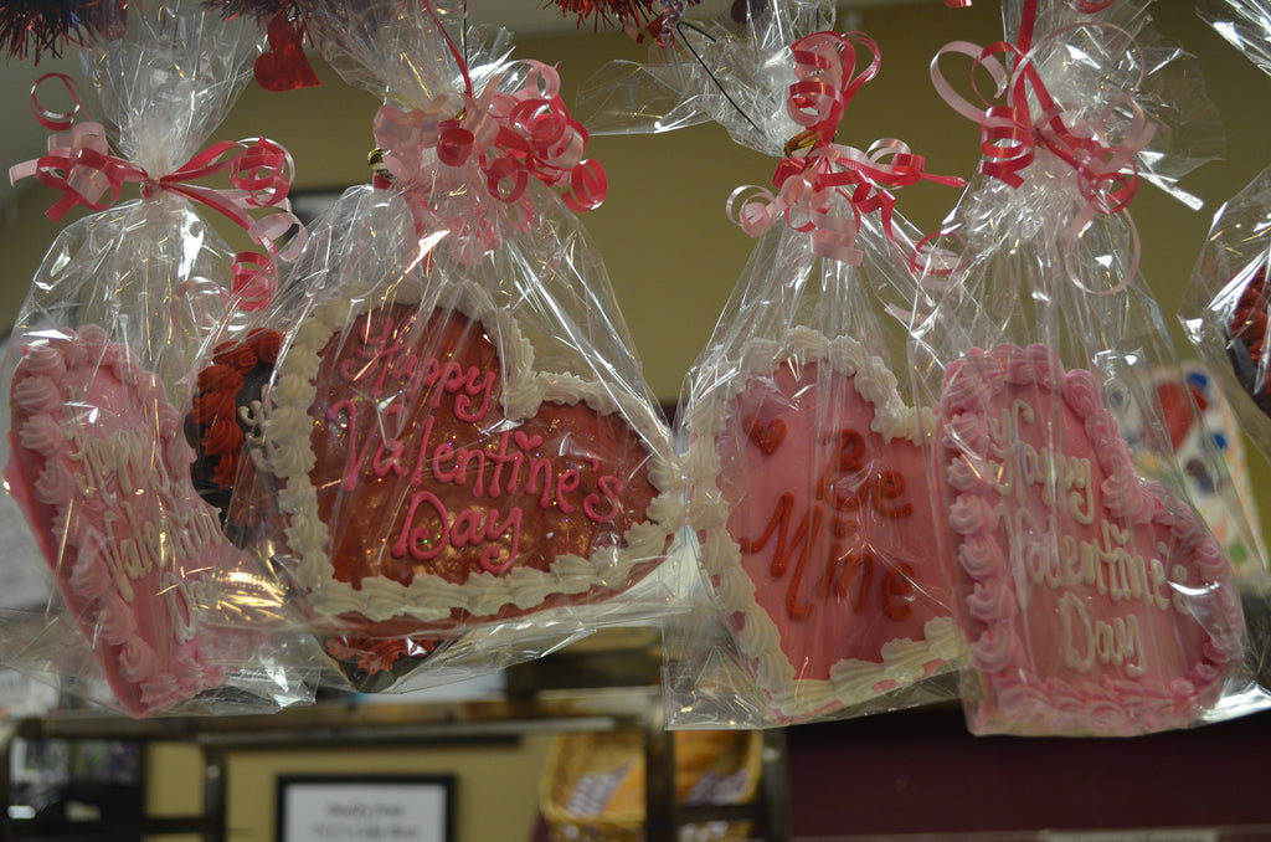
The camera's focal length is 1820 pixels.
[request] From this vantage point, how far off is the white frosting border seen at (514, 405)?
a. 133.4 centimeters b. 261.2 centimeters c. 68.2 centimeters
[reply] c
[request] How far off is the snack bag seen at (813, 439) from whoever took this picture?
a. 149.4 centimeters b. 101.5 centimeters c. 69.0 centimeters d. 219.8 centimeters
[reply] c
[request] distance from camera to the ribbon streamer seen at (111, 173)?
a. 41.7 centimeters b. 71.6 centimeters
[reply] b
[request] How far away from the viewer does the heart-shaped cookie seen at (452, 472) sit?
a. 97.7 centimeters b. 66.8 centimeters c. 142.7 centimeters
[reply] b
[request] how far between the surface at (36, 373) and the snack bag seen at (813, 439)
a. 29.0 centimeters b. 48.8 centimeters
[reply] a
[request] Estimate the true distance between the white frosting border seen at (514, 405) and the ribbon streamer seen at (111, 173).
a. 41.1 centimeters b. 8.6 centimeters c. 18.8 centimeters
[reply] c
